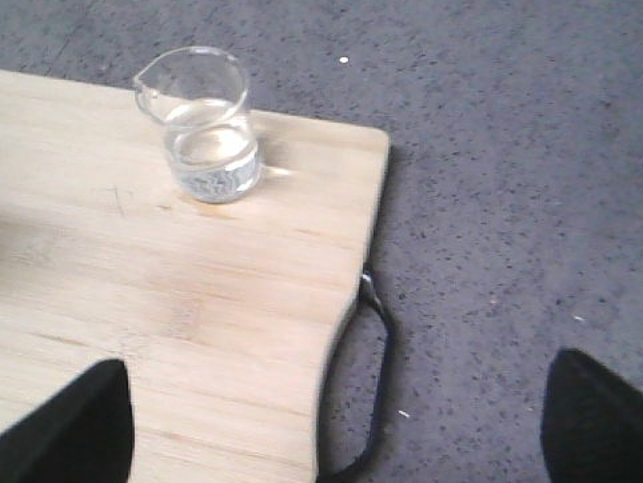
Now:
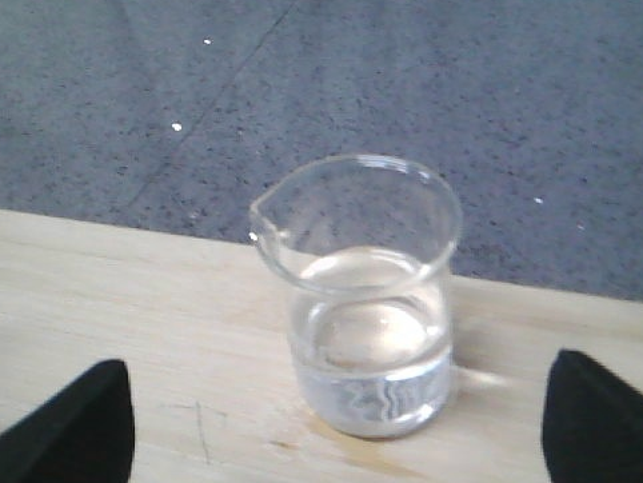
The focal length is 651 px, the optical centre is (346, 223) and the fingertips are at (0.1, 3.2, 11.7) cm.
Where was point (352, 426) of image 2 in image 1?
[203, 197]
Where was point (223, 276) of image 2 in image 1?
[126, 112]
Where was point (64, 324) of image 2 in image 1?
[24, 143]
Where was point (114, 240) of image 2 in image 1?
[49, 87]
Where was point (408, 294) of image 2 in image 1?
[227, 123]
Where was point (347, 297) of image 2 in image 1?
[195, 128]
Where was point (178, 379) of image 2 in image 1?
[102, 174]
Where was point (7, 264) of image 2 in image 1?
out of view
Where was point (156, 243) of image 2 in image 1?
[78, 89]
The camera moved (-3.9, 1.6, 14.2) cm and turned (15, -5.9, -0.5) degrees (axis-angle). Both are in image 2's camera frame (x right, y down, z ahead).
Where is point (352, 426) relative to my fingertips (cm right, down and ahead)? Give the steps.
Match in image 1: (203, 197)
Lens distortion: small
Without the rotation = (203, 197) rotated by (-15, 5.9, 0.5) degrees = (269, 368)
Shift in x = 269 − 352 = -83 px
Pixels from centre = 269 − 346 = -77 px
Depth = (focal length × move right − pixels from centre × move ahead) / shift = (651 × (-3.9) − (-77) × 14.2) / (-83) = (-2538.9 − (-1093.4)) / (-83) = -1445.5 / (-83) = 17.4 cm
Right of the camera = (x − centre x) × depth / focal length = (352 − 346) × 17.4 / 651 = 0.2 cm
Down from the camera = (y − centre y) × depth / focal length = (426 − 223) × 17.4 / 651 = 5.4 cm
Offset = (right, down, depth) − fingertips = (0.2, 5.4, 17.4) − (0.1, 3.2, 11.7) = (0.1, 2.2, 5.7) cm
Would closing now pinch that exact spot? no
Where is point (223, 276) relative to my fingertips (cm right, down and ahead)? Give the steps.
Match in image 1: (126, 112)
Lens distortion: small
Without the rotation = (126, 112) rotated by (-15, 5.9, 0.5) degrees = (201, 283)
Shift in x = 201 − 223 = -22 px
Pixels from centre = 201 − 346 = -145 px
Depth = (focal length × move right − pixels from centre × move ahead) / shift = (651 × (-3.9) − (-145) × 14.2) / (-22) = (-2538.9 − (-2059)) / (-22) = -479.9 / (-22) = 21.8 cm
Right of the camera = (x − centre x) × depth / focal length = (223 − 346) × 21.8 / 651 = -4.1 cm
Down from the camera = (y − centre y) × depth / focal length = (276 − 223) × 21.8 / 651 = 1.8 cm
Offset = (right, down, depth) − fingertips = (-4.1, 1.8, 21.8) − (0.1, 3.2, 11.7) = (-4.2, -1.4, 10.1) cm
Would closing now pinch that exact spot? no
